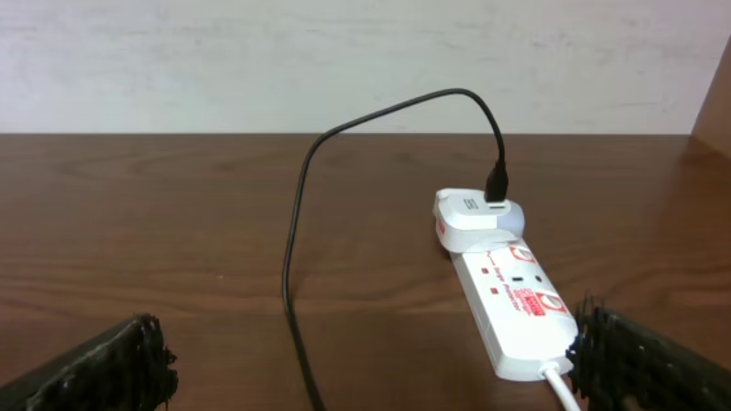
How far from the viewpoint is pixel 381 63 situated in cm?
56.5

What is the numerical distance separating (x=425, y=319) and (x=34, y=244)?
1.180ft

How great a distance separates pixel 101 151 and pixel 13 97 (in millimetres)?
152

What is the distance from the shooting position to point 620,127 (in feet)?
2.078

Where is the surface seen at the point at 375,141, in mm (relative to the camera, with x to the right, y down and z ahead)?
(14, -90, 589)

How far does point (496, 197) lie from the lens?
35.3cm

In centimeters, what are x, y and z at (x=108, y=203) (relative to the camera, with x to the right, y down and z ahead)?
(-27.4, -0.2, 44.3)

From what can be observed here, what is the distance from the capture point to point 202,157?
539 millimetres

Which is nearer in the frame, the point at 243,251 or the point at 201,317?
the point at 201,317

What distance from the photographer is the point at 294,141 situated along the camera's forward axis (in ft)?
1.912

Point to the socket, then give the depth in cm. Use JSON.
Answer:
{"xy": [511, 296], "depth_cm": 30.8}

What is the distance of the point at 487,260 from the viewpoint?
1.119ft

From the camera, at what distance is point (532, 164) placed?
0.546 m

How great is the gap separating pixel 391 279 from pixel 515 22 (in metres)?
0.398

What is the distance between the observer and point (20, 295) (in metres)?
0.329

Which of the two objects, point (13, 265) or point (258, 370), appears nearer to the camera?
point (258, 370)

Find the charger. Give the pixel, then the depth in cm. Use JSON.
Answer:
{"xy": [467, 222], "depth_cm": 33.9}

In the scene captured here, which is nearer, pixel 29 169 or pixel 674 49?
pixel 29 169

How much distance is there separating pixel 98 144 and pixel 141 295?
0.342 meters
